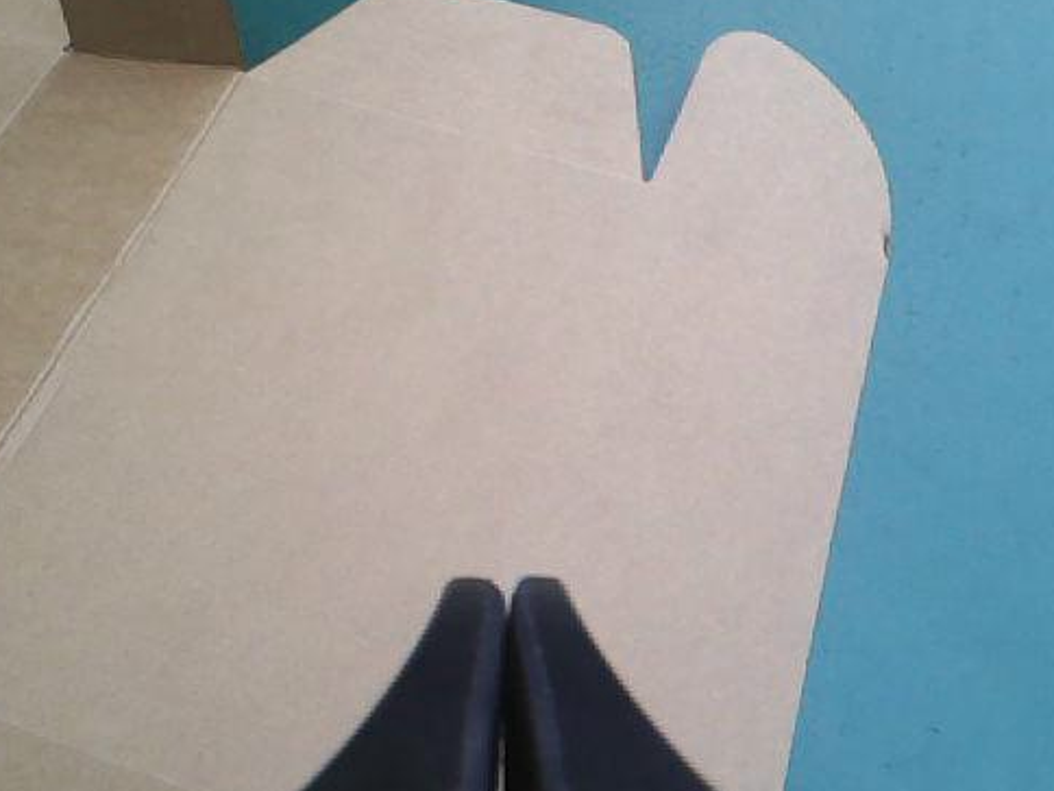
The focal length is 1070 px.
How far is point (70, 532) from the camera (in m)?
0.361
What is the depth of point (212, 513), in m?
0.366
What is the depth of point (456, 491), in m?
0.372
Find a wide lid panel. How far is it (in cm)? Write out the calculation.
Location: (408, 336)
Edge pixels: (76, 338), (837, 488)
Size in pixels = sqrt((837 - 76)^2 + (488 - 338)^2) = 776 px
Physical size ≈ 28.2 cm
Depth = focal length * physical size / size in pixels = 1070 * 28.2 / 776 = 38.9 cm
